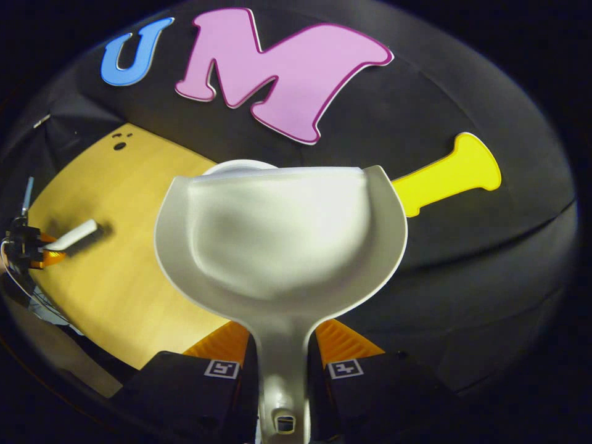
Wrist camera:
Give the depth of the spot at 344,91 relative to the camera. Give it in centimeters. The camera is 24.3 cm from the spot at 344,91.
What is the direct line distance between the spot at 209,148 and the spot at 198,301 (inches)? 21.6 in or so.
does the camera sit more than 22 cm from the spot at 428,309 Yep
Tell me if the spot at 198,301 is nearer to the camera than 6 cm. Nope
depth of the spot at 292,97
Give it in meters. The depth is 0.282 m.
